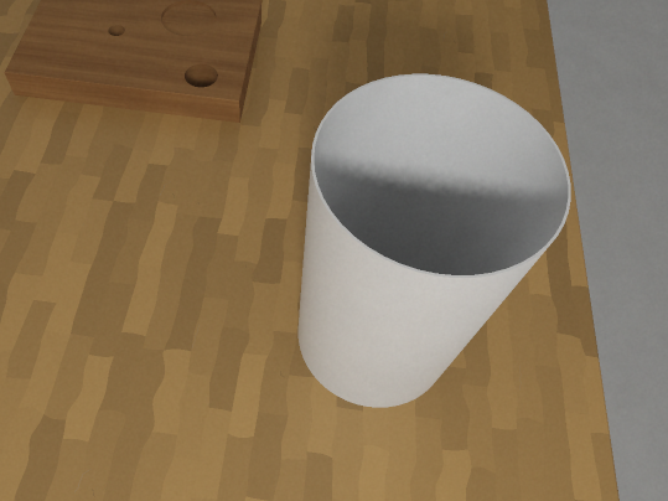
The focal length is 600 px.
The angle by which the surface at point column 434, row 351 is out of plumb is 2 deg.
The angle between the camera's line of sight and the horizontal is 57 deg.
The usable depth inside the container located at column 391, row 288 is 15 cm.
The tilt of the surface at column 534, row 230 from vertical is 1 deg.
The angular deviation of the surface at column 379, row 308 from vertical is 2 deg.
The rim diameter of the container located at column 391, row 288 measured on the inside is 10 cm.
